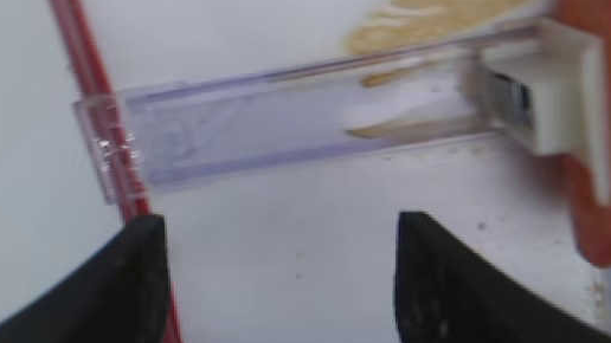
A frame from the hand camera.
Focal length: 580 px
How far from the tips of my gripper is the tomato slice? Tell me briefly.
Around 4.0 in, I'd say.
